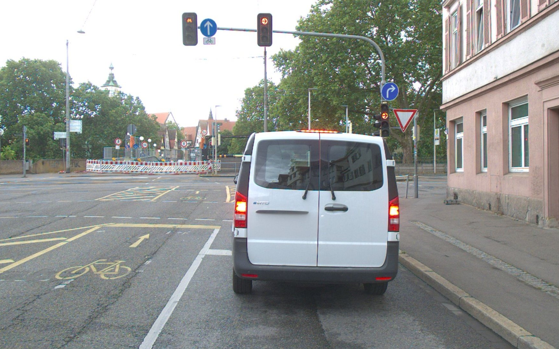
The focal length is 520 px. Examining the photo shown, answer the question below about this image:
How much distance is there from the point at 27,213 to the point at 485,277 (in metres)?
12.5

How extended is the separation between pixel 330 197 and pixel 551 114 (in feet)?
26.7

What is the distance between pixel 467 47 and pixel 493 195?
486 centimetres

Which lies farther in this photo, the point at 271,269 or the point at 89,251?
the point at 89,251

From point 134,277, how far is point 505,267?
5339 millimetres

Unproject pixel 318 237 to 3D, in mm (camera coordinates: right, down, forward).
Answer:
(410, 628, 5429)

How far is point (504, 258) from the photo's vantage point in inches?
327

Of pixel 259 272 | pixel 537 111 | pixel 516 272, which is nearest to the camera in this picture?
pixel 259 272

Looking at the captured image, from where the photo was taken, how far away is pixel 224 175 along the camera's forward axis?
38730mm

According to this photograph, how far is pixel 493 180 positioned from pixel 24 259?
12176 millimetres

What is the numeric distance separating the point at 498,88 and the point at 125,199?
12.6 meters

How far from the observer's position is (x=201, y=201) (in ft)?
59.1

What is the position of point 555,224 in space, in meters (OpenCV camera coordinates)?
(6.05, 1.04, 11.26)

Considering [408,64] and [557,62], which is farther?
[408,64]

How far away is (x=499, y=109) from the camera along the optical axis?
14251 mm

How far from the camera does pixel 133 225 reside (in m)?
11.9

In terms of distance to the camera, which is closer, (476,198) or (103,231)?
(103,231)

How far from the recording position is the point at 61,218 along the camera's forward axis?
42.3 feet

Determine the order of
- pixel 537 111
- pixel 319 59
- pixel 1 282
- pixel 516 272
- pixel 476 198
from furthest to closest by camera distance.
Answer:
pixel 319 59
pixel 476 198
pixel 537 111
pixel 516 272
pixel 1 282

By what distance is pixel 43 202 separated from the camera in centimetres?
1818

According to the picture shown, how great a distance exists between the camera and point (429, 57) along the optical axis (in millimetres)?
43750

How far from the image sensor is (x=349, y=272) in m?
5.33

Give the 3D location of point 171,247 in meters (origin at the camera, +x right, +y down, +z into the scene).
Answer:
(-1.92, 1.24, 9.28)
